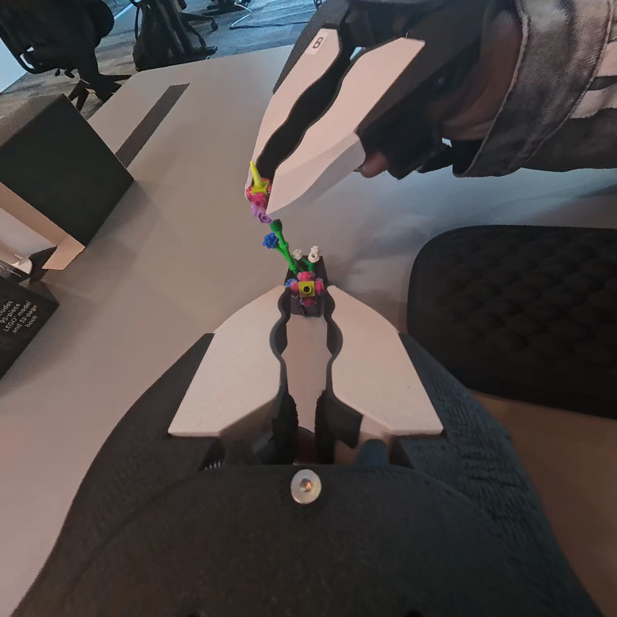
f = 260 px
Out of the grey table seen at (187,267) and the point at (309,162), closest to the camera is the point at (309,162).
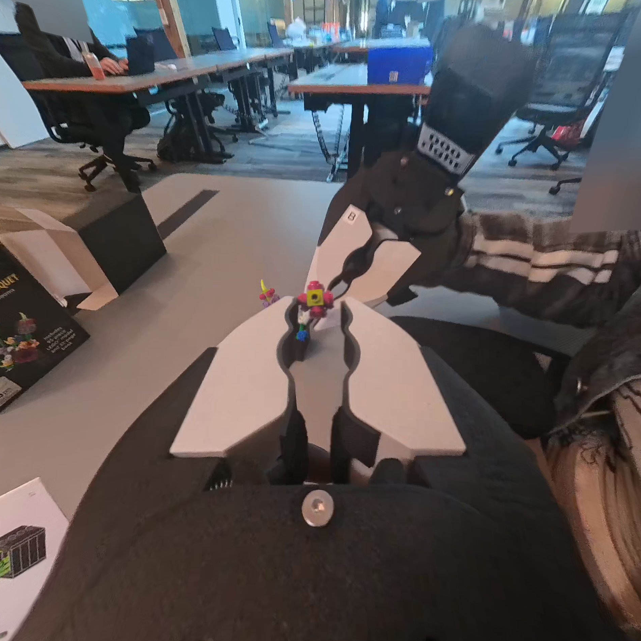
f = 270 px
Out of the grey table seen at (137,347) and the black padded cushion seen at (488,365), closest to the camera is the black padded cushion.
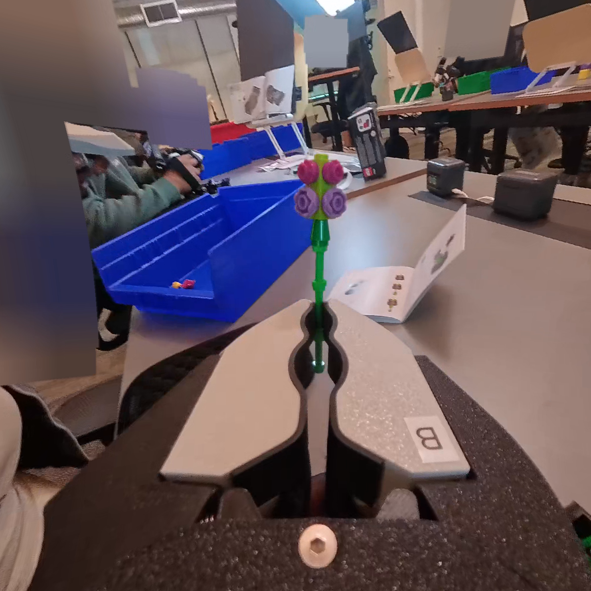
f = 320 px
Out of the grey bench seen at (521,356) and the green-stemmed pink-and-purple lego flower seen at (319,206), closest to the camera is the green-stemmed pink-and-purple lego flower.
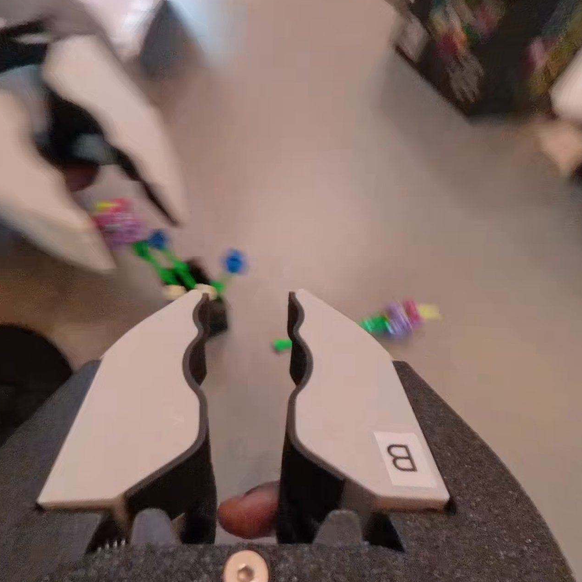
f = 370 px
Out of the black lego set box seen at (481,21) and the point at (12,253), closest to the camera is the point at (12,253).
